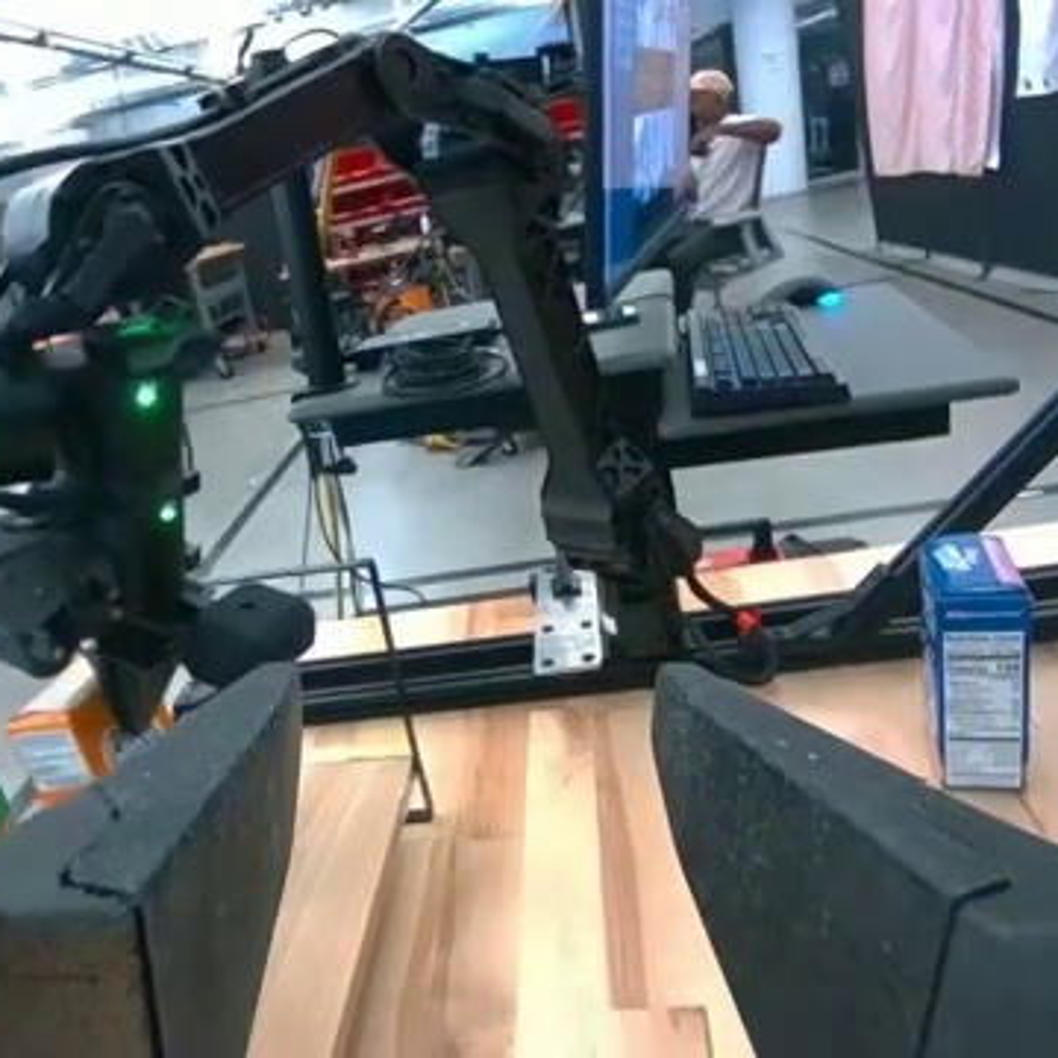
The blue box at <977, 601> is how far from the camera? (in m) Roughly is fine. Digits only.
0.48
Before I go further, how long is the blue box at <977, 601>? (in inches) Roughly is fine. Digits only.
5
